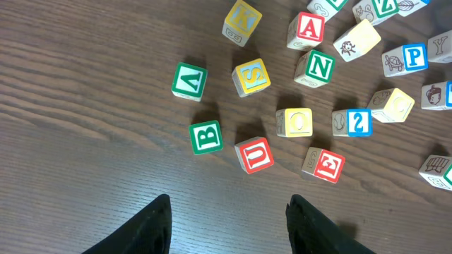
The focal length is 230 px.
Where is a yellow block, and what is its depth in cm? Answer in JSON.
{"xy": [251, 70], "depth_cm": 23.5}
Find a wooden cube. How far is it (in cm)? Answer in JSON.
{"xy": [244, 17], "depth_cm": 23.4}
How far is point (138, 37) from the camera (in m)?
0.250
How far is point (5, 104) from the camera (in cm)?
23.2
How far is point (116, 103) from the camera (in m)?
0.246
